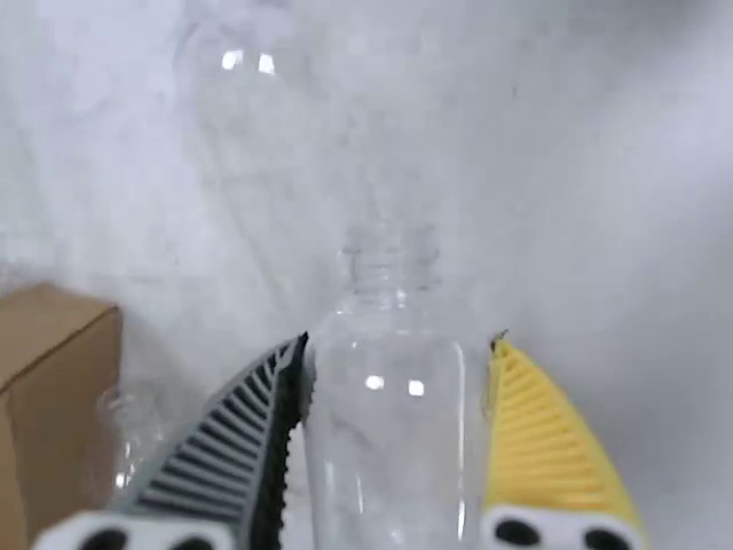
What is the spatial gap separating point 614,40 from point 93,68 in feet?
0.520

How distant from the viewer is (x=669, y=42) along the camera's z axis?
0.142 m

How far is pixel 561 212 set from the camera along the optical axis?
0.526 feet

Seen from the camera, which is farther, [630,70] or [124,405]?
[124,405]

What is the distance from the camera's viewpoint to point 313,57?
0.512ft

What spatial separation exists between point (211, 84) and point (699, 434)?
0.200 meters

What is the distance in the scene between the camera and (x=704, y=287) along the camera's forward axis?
0.162 metres

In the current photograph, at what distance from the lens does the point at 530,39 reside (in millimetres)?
147

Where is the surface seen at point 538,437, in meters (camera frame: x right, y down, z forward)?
(0.032, 0.030, 0.096)

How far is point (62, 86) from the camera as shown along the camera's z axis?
6.70 inches

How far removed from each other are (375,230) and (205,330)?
0.075 m

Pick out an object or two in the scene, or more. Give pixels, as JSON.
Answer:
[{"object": "clear bottle", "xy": [389, 448]}]

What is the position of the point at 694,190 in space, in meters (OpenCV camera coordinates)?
(0.096, -0.026, 0.153)

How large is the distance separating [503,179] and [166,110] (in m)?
0.109

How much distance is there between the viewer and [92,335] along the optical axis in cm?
17.7

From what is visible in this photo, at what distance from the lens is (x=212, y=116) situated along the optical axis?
0.543 ft
